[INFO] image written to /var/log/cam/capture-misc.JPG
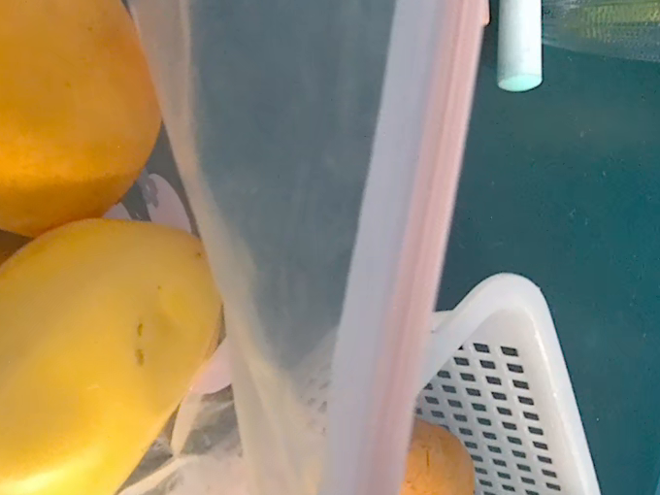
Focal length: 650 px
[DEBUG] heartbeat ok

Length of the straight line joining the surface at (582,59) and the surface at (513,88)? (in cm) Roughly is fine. 8
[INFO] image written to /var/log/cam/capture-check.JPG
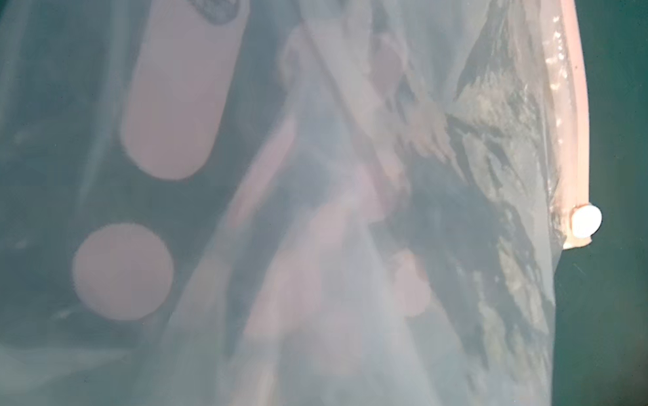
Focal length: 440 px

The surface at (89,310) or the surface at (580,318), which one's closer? surface at (89,310)
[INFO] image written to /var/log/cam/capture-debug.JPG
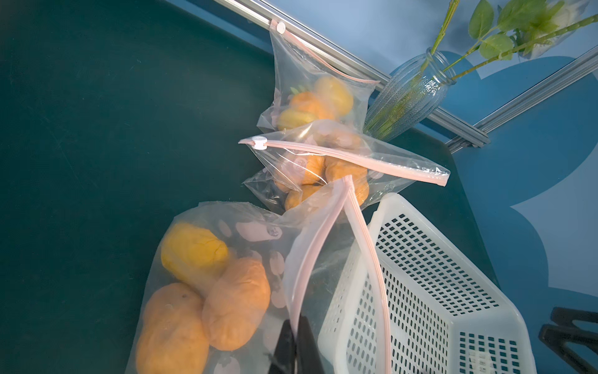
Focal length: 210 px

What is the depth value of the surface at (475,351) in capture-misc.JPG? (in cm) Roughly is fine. 30
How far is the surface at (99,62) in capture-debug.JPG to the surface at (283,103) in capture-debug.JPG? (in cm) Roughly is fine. 26
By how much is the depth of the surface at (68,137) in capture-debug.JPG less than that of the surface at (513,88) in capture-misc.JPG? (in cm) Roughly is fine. 16
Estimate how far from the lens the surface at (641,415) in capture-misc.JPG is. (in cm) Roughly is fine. 59
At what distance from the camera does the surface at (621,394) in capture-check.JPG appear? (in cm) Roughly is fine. 23
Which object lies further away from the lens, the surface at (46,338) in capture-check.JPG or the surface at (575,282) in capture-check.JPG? surface at (575,282) in capture-check.JPG
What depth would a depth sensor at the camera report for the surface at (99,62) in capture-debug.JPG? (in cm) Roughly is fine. 28
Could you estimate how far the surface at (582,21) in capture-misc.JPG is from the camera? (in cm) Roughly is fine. 36
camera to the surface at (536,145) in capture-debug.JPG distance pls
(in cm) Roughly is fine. 54
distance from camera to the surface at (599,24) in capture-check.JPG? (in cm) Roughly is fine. 21
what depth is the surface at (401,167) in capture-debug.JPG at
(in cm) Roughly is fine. 24
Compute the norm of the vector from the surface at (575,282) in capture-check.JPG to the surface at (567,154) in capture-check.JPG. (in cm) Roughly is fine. 6
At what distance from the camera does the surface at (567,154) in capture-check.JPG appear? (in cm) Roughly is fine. 20
